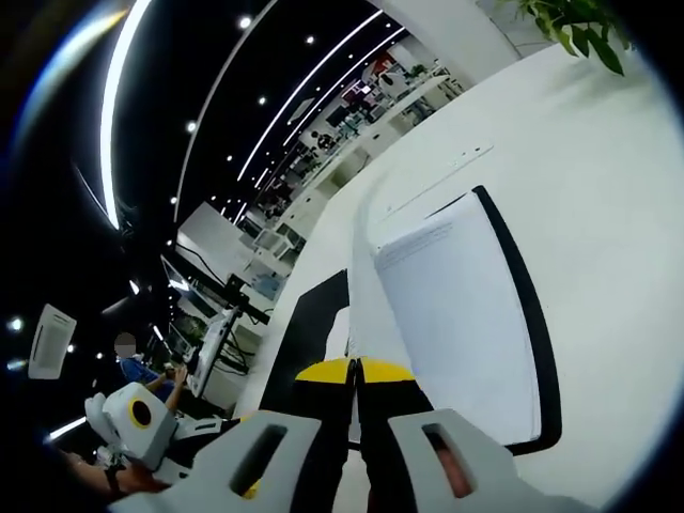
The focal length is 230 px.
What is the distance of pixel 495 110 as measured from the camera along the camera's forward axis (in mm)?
370

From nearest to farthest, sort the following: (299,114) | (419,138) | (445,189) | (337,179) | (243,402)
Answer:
(445,189), (243,402), (419,138), (337,179), (299,114)

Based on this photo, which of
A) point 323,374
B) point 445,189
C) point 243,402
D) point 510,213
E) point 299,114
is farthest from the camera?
point 299,114

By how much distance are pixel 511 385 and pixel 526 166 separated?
275mm

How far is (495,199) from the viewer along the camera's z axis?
0.792 feet

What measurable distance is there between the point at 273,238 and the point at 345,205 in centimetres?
269.3

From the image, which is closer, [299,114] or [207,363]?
[207,363]

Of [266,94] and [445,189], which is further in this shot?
[266,94]

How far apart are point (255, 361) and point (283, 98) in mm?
5288

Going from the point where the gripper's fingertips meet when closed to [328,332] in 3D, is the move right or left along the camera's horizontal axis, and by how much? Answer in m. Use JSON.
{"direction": "left", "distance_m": 0.040}

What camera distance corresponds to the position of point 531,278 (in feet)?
0.496

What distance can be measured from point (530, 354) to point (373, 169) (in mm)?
876

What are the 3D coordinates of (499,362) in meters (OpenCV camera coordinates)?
(0.109, 0.074, 0.126)

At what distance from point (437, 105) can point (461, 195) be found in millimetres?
4774

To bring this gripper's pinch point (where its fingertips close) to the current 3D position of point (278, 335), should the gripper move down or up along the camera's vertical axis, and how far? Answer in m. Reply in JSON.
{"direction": "down", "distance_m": 0.126}

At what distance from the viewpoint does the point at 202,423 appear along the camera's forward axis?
145mm

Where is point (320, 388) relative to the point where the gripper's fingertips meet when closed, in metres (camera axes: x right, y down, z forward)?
(-0.016, -0.013, -0.049)

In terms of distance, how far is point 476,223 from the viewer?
0.233 metres

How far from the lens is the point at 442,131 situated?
1.765 ft

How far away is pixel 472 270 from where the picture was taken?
201mm

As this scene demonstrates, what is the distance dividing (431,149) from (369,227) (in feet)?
0.930

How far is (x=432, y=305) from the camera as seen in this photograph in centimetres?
21.8

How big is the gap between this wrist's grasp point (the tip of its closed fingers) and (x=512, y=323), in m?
0.122

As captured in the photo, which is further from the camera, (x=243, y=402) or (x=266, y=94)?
(x=266, y=94)

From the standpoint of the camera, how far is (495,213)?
230 millimetres

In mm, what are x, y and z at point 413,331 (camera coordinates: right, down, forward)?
(64, 71, 216)

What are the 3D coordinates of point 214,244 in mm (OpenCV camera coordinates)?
(-2788, -358, 4023)
